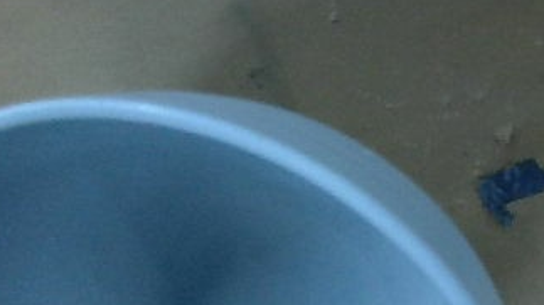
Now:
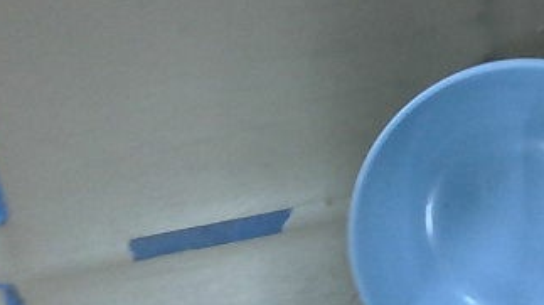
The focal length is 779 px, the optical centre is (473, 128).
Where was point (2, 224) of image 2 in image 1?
out of view
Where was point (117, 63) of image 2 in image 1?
out of view
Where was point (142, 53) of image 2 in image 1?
out of view
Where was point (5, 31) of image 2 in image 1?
out of view
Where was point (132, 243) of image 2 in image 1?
out of view
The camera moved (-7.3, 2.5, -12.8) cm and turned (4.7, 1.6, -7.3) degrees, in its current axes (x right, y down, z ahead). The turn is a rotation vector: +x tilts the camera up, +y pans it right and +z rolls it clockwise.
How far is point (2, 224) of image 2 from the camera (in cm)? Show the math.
Match in image 1: out of view, so can't triangulate
Depth by eye ~ 34.9 cm
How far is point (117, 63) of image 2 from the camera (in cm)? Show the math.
Match in image 1: out of view, so can't triangulate
Depth by eye ~ 34.6 cm
